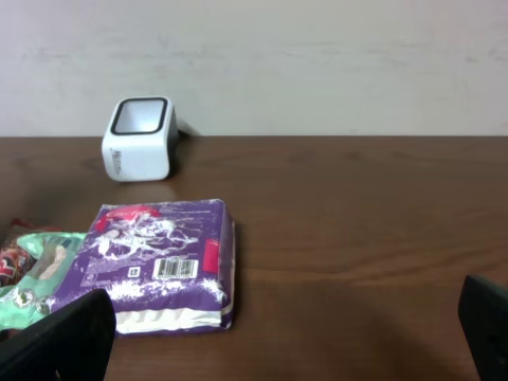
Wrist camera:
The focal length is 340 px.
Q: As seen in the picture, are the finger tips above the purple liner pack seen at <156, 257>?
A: No.
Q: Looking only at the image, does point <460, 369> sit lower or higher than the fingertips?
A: Point <460, 369> is lower in the image.
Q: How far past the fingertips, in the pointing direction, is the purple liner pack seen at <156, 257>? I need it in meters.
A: I'd say 0.145 m.
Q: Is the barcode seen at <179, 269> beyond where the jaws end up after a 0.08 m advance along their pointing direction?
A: yes
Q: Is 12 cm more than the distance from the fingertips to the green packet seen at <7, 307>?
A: no
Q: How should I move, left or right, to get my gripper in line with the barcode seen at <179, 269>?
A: Going by the photo, left.
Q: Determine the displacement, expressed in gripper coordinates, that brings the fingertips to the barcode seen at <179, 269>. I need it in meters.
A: Using the gripper's own axes, the move from the fingertips to the barcode seen at <179, 269> is 0.074 m left, 0.089 m down and 0.134 m forward.
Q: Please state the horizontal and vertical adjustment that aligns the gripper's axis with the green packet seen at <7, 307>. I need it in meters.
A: Aligning the claw with the green packet seen at <7, 307> in the end effector's frame takes 0.198 m left and 0.110 m down.
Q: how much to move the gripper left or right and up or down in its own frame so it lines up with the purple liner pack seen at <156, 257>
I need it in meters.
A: Move the gripper 0.095 m left and 0.086 m down.
